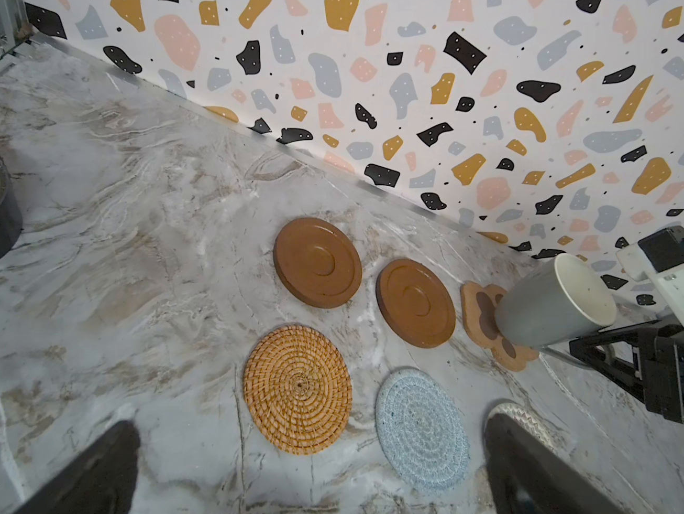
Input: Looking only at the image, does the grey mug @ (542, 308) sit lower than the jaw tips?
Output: No
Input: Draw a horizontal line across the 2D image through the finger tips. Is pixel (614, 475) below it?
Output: Yes
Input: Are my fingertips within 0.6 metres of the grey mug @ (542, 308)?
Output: Yes
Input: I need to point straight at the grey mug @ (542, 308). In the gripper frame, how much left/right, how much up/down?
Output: Right 0.263 metres; down 0.151 metres
